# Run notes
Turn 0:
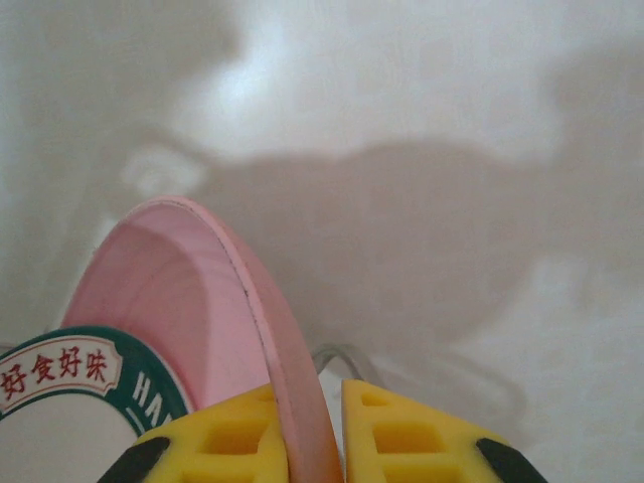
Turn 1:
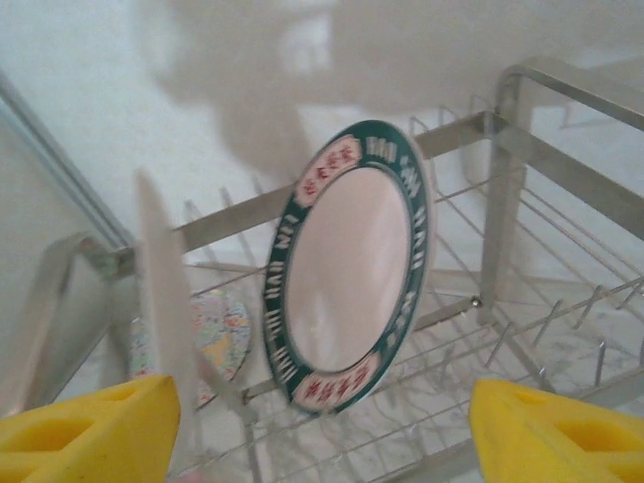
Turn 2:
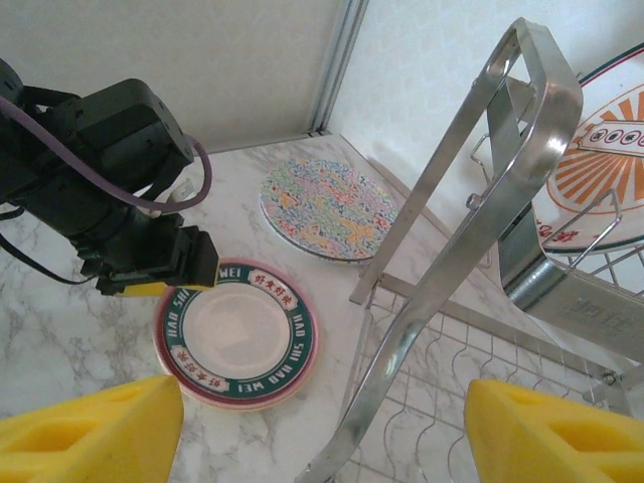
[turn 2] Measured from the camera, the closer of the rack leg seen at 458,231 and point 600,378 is the rack leg seen at 458,231.
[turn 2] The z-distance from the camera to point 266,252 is sixty-one centimetres.
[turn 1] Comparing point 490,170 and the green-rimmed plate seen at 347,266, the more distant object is point 490,170.
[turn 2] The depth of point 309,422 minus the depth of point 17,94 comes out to twenty centimetres.
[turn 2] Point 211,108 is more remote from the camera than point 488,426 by sixty-eight centimetres.
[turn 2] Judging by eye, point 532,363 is fifty-six centimetres from the camera.
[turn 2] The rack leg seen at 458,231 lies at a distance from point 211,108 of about sixty-six centimetres.
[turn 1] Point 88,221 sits eighty-two centimetres from the camera.
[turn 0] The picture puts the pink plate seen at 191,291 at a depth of fourteen centimetres.
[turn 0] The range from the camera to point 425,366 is thirty-nine centimetres.
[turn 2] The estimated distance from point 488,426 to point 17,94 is thirty-two centimetres.
